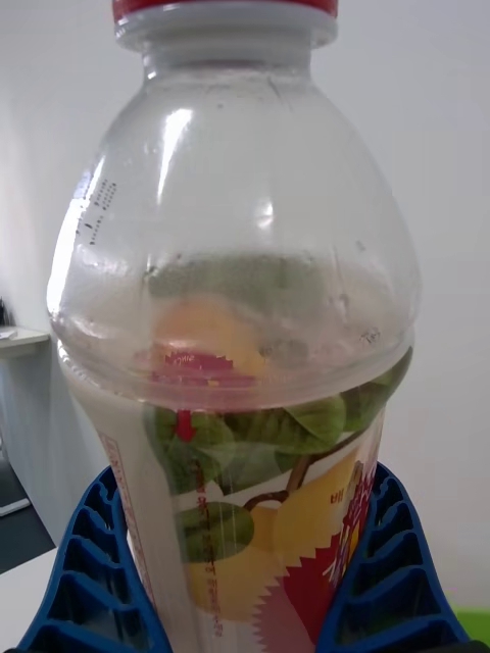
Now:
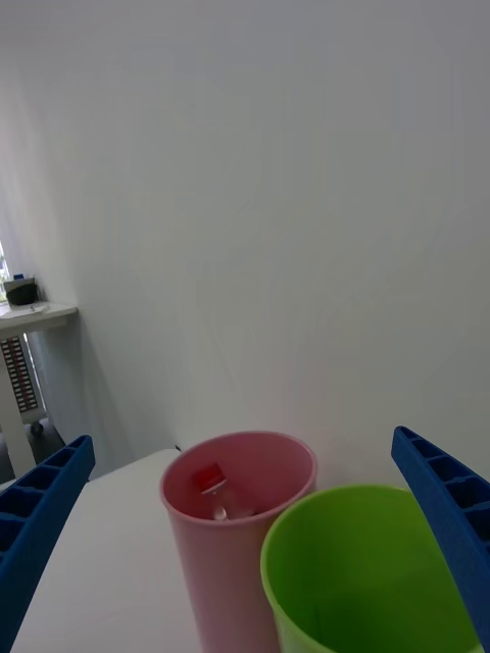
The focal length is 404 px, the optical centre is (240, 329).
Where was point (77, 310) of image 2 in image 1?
[49, 338]
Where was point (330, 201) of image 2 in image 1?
[402, 223]
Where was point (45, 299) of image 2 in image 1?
[12, 324]
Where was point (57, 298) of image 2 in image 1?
[27, 323]
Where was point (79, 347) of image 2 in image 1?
[47, 379]
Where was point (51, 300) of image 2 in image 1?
[20, 325]
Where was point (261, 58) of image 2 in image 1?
[315, 54]
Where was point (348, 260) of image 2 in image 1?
[424, 296]
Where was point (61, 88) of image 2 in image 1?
[53, 97]
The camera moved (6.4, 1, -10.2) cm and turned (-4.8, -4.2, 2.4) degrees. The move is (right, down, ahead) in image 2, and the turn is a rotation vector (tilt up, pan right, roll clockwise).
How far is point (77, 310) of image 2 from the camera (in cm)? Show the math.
Same point in image 1: (49, 338)
Lens distortion: small
With the camera's turn undone = (49, 338) rotated by (4.8, 4.2, -2.4) degrees = (84, 312)
Disparity in x = 84 − 77 = 7 px, too small to triangulate
Estimated depth ≈ 145.5 cm
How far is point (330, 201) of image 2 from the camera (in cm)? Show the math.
Same point in image 1: (402, 223)
Lens distortion: small
With the camera's turn undone = (402, 223) rotated by (4.8, 4.2, -2.4) degrees = (437, 174)
Disparity in x = 437 − 330 = 107 px
Pixels from centre = 437 − 240 = 197 px
Depth = (focal length × move right − pixels from centre × move ahead) ÷ disparity = (404 × 6.4 − 197 × (-10.2)) ÷ 107 = (2585.6 − (-2009.4)) ÷ 107 = 4595 ÷ 107 = 42.9 cm
